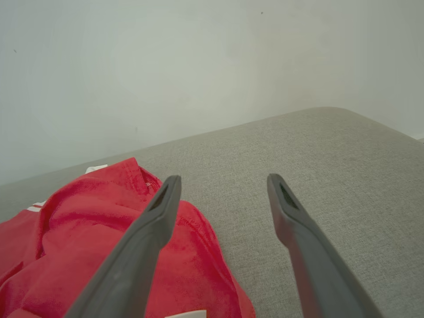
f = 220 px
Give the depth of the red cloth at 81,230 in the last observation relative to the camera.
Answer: Around 19.8 cm
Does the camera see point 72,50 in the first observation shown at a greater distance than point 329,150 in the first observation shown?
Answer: Yep
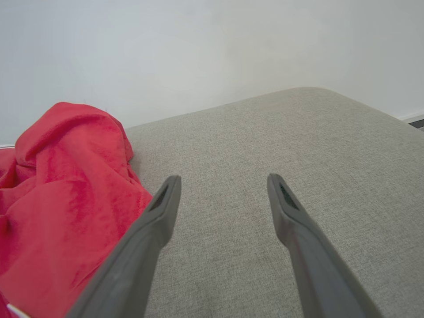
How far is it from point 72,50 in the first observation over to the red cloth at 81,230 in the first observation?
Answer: Around 48.7 cm
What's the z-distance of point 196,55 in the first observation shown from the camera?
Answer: Around 53.8 cm
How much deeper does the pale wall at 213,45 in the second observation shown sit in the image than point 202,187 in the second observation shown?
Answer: Around 29.7 cm
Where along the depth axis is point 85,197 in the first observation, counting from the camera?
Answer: Around 22.9 cm
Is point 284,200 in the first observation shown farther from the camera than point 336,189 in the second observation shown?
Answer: Nope
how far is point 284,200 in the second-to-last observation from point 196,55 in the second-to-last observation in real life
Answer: Around 52.6 cm
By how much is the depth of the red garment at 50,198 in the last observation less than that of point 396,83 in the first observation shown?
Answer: 39.2 cm
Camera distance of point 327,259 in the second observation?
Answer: Around 6.1 cm
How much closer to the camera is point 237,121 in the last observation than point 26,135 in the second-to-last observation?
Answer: 25.4 cm
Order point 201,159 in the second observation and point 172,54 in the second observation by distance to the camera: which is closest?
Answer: Point 201,159 in the second observation
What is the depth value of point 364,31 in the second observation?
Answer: Around 53.7 cm
